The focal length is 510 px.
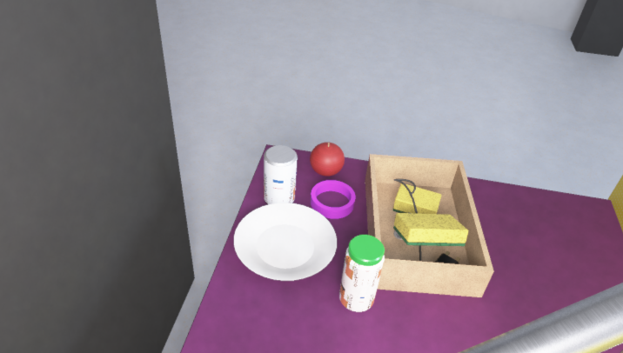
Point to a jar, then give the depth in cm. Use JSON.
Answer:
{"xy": [361, 272], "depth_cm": 82.0}

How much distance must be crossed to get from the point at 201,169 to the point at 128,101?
108.4 cm

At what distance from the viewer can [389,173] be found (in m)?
1.134

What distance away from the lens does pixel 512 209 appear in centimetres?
111.8

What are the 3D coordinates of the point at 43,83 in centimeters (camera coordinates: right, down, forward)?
(-39.5, -13.8, 73.9)

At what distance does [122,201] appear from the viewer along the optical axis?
1.057m

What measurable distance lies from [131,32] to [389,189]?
2.052ft

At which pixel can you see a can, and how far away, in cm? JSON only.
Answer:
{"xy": [279, 175], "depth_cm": 101.1}

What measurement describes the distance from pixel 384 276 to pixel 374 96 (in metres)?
1.785

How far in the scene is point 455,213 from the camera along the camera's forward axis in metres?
1.095

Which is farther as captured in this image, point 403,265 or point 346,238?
point 346,238

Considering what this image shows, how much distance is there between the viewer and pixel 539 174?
2.196m

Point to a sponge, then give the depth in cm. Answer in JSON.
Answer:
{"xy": [430, 229], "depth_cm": 92.4}

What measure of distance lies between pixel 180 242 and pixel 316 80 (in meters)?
1.442

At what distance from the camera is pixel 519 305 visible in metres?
0.931

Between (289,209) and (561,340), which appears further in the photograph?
(289,209)

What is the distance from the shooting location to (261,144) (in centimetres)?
223.1

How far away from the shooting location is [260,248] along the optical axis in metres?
0.985

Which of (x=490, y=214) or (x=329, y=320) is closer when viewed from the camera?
(x=329, y=320)

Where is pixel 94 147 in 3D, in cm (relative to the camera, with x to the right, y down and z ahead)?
(-39.3, -5.3, 91.1)
